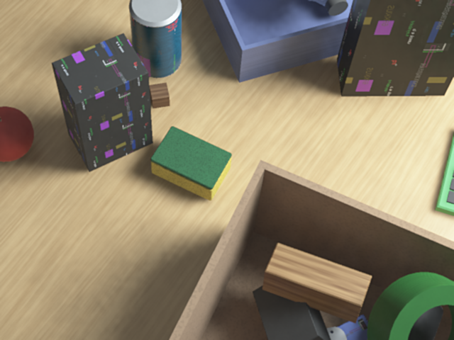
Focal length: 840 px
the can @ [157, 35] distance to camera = 106 centimeters
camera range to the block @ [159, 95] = 111 centimeters
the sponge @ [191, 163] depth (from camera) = 105 centimeters
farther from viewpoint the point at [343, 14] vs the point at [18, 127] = The point at [343, 14]
